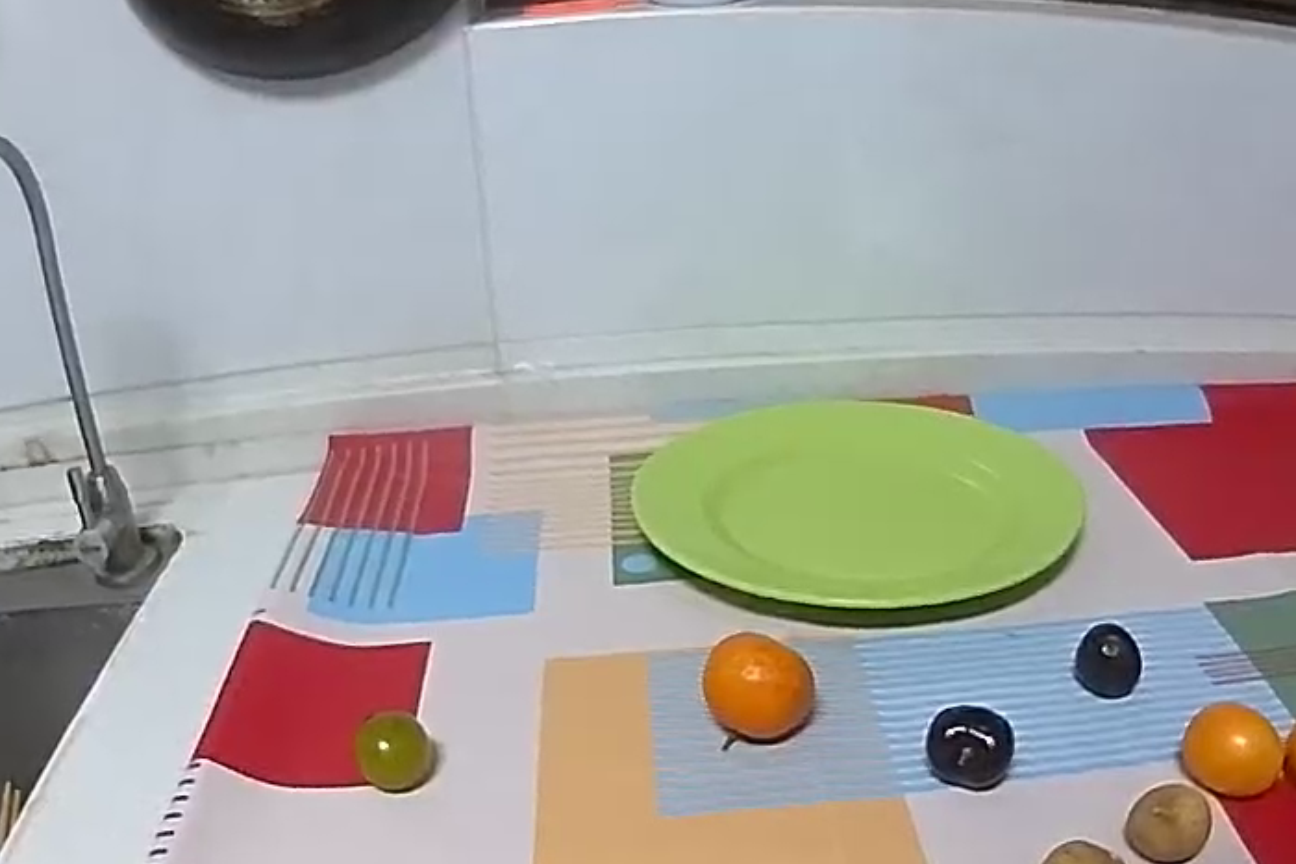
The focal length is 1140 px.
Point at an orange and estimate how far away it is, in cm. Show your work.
Position in the image: (758, 685)
Endpoints: (700, 689), (815, 689)
Apparent size = 815 − 700 = 115 px
Physical size ≈ 4.1 cm
Distance from the camera = focal length × physical size / apparent size = 1140 × 4.1 / 115 = 40.6 cm
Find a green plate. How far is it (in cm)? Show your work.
Position in the image: (859, 504)
Endpoints: (630, 498), (1086, 519)
Apparent size = √((1086 − 630)² + (519 − 498)²) = 456 px
Physical size ≈ 21.8 cm
Distance from the camera = focal length × physical size / apparent size = 1140 × 21.8 / 456 = 54.5 cm
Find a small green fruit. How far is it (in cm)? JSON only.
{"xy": [395, 750], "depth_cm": 38.7}
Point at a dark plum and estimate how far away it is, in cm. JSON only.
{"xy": [1108, 661], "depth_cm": 41.6}
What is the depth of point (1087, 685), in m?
0.427
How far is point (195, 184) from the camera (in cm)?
56.7
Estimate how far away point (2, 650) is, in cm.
56.2
